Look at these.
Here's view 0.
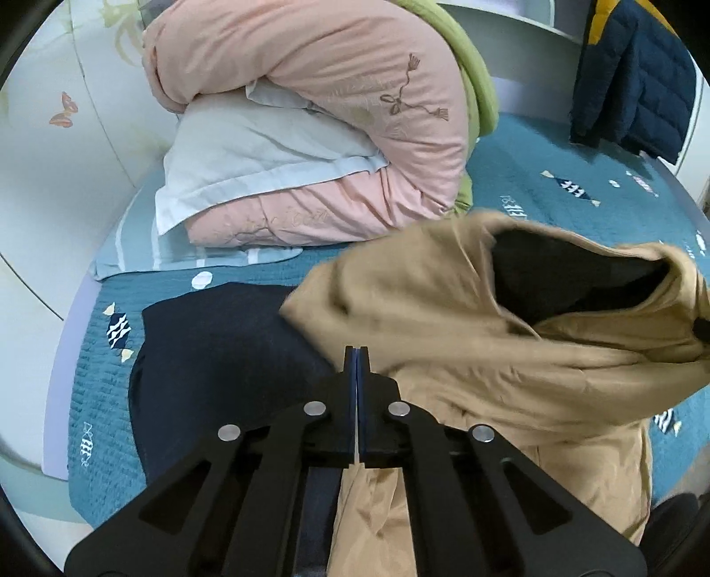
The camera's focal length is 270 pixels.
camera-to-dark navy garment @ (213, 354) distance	0.247 meters
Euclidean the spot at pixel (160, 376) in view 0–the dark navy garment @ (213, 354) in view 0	0.083 meters
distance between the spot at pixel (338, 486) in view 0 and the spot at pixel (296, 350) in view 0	0.133 meters
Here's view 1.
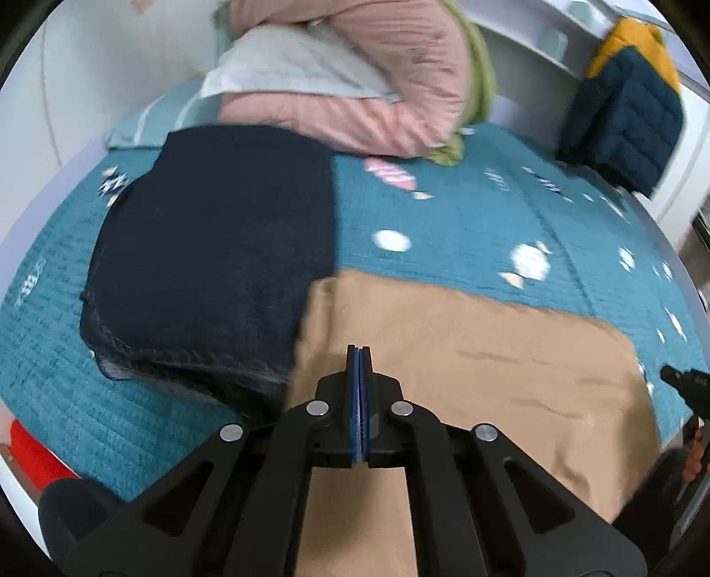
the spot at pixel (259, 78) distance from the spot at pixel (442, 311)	0.465 meters
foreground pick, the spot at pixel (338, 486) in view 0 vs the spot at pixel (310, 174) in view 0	the spot at pixel (338, 486) in view 0
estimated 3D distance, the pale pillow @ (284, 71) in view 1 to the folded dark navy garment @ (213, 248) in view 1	0.382 meters
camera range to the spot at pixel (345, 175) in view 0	0.358 meters
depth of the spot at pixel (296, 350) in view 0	0.243 meters
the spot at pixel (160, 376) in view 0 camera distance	0.240 meters
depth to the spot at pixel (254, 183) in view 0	0.346 meters
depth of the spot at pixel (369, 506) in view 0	0.175 meters
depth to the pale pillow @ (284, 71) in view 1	0.351 meters
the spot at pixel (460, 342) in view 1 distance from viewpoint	0.184 meters
